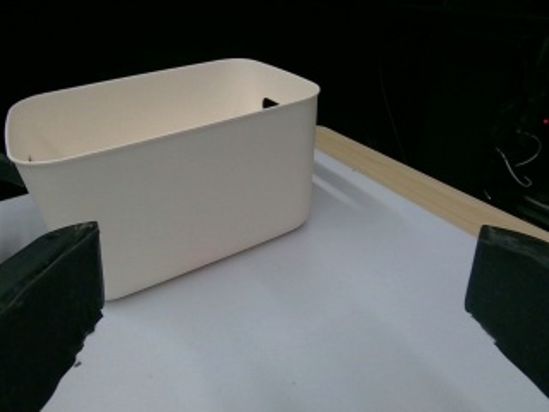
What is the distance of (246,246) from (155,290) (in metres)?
0.095

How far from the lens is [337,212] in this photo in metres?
0.427

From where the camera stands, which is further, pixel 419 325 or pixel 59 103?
pixel 59 103

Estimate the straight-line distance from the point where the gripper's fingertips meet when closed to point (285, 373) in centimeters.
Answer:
18.9

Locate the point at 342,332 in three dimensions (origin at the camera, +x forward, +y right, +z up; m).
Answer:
(0.294, 0.052, -0.098)

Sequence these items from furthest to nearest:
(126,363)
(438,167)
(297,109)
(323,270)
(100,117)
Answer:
(438,167) → (100,117) → (323,270) → (297,109) → (126,363)

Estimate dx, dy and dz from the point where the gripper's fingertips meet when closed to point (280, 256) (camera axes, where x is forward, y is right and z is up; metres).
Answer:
(0.256, 0.005, -0.041)

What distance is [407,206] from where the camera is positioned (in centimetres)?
42.8

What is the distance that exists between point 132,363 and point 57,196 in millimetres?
137

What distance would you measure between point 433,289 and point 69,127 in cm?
38.9

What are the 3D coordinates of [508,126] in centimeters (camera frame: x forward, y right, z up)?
(138.1, 82.7, 28.3)

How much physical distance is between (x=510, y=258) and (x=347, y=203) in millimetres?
362

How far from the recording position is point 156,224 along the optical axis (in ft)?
0.972

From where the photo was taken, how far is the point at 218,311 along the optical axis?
315 millimetres

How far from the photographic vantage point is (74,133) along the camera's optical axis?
15.20 inches

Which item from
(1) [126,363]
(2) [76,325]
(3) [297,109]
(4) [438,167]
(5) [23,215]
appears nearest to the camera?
(2) [76,325]

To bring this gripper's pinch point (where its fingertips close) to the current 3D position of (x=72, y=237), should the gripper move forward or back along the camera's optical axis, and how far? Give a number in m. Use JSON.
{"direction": "back", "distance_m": 0.038}

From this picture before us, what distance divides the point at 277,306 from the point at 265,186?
0.106 metres

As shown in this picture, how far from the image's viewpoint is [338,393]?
0.252 m

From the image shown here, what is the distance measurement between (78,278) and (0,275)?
15 mm

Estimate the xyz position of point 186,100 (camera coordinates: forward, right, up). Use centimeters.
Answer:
(44.4, -10.7, 12.8)

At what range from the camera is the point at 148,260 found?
1.016 ft

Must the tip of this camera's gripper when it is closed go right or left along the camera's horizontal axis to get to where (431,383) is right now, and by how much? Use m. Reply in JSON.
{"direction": "right", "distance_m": 0.105}

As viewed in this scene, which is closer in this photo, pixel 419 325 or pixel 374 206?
pixel 419 325

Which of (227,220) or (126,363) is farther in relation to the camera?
(227,220)

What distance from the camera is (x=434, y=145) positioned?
1347mm

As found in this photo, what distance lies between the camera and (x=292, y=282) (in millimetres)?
340
